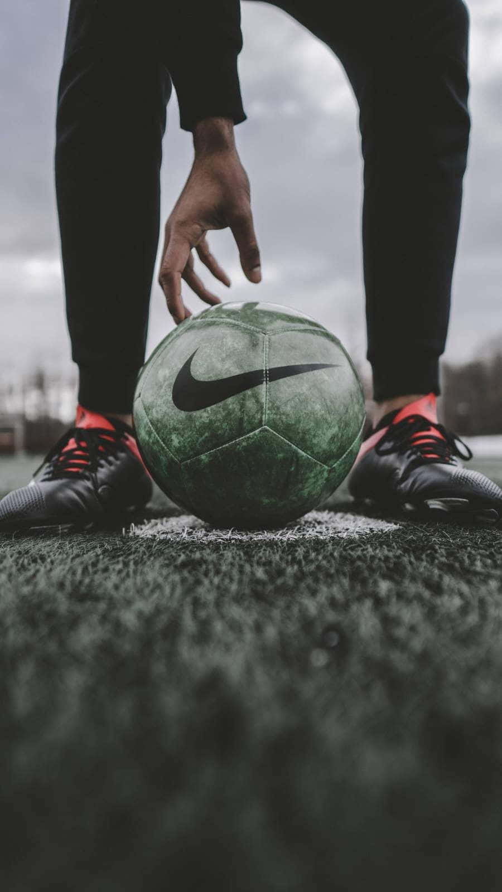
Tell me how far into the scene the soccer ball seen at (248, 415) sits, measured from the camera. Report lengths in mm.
667mm

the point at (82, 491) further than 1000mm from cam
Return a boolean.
false

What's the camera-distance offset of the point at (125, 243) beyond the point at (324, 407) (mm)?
252mm

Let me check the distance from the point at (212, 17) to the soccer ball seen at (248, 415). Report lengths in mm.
442mm

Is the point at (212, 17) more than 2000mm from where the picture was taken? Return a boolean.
false

